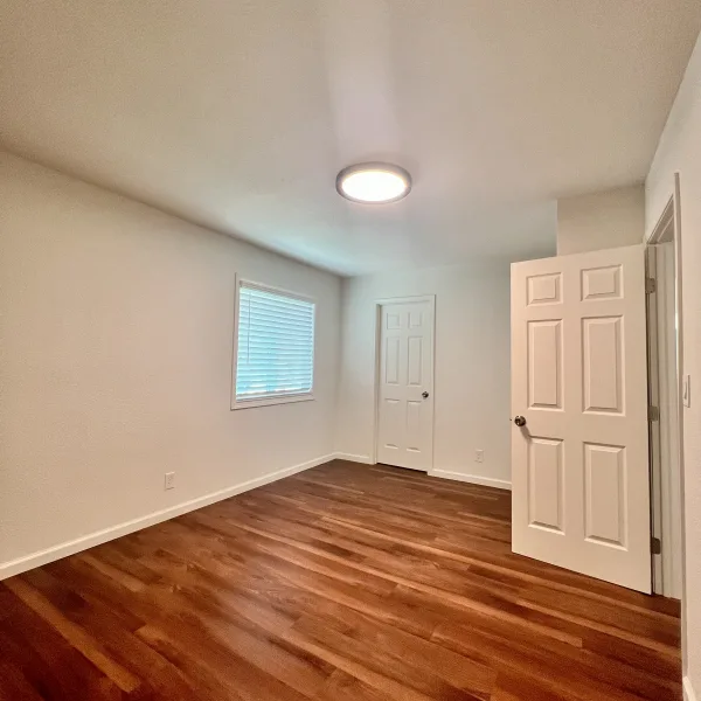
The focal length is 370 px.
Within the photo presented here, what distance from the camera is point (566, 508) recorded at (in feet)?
7.59

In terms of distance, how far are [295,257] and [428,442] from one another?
257cm

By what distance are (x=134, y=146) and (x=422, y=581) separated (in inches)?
114

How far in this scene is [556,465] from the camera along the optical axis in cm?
236

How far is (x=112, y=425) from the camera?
102 inches

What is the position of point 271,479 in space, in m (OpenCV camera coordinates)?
(-0.82, 1.34, 3.89)

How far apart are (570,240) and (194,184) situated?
2.48m

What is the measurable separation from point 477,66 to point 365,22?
46 centimetres

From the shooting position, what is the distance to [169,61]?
1436 millimetres

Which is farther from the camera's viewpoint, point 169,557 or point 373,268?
point 373,268

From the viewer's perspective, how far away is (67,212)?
92.7 inches

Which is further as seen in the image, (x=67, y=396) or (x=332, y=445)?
(x=332, y=445)

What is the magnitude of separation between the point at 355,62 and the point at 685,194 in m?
1.36

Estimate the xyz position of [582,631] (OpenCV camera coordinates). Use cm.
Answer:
(109, 132, 176)

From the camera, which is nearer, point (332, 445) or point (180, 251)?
point (180, 251)

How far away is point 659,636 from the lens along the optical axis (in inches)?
68.2

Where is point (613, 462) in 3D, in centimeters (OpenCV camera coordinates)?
(153, 65, 218)

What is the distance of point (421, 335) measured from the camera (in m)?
4.44

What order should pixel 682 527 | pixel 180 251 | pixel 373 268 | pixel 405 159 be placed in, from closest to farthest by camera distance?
1. pixel 682 527
2. pixel 405 159
3. pixel 180 251
4. pixel 373 268

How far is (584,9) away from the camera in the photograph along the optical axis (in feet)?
3.94

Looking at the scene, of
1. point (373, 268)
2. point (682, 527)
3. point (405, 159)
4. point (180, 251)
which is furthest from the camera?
point (373, 268)

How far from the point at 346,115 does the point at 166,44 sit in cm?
74

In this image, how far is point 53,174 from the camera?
2287mm
